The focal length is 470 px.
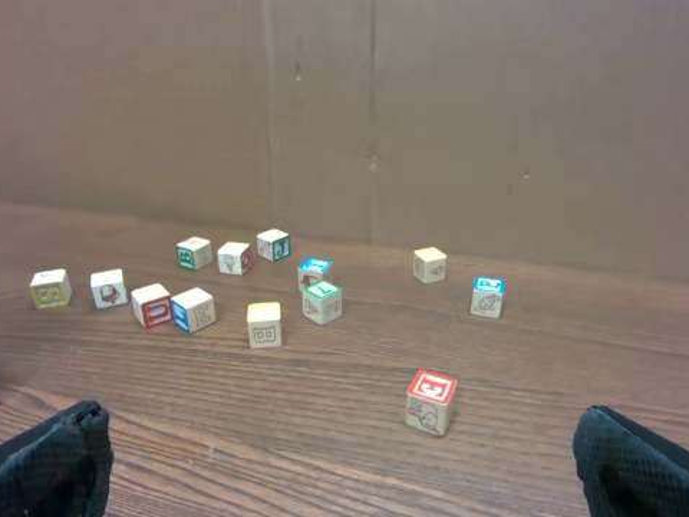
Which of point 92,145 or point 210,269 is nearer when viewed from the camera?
point 210,269

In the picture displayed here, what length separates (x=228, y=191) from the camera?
706mm

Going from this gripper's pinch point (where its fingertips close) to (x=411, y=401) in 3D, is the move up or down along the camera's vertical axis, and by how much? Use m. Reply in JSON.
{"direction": "down", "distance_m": 0.068}

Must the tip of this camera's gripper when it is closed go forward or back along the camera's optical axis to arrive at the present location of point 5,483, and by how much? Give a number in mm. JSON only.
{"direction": "back", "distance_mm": 29}

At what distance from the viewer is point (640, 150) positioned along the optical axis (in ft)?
1.679

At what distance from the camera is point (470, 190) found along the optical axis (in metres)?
0.590

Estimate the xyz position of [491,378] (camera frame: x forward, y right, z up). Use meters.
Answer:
(0.393, 0.125, -0.102)

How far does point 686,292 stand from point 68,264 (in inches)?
29.86

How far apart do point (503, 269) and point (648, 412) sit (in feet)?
0.845

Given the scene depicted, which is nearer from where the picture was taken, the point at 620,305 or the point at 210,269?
the point at 620,305

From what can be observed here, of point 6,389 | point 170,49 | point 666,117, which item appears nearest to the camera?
point 6,389

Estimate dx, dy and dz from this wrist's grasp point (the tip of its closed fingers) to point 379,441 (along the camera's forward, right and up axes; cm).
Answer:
(23.7, 2.4, -9.6)

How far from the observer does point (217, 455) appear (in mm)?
321

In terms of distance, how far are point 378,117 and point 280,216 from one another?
20.9cm

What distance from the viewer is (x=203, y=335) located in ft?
1.489

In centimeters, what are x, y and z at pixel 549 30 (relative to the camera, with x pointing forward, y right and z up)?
(49.1, 22.0, 24.4)

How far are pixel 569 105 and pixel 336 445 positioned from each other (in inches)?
17.33

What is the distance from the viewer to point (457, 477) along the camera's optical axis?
0.303 m

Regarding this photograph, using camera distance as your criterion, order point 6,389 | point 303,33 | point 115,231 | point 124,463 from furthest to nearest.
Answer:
point 115,231 > point 303,33 > point 6,389 > point 124,463

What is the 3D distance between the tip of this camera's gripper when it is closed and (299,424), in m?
0.271

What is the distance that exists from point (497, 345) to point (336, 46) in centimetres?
39.5

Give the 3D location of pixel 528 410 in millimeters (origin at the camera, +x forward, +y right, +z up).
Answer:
(359, 144, -118)

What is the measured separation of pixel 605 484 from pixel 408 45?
0.540 metres

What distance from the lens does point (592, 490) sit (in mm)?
89

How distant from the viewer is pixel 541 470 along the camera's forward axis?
308mm

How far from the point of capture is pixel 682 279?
1.824 feet

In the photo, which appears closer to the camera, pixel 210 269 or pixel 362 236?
pixel 210 269
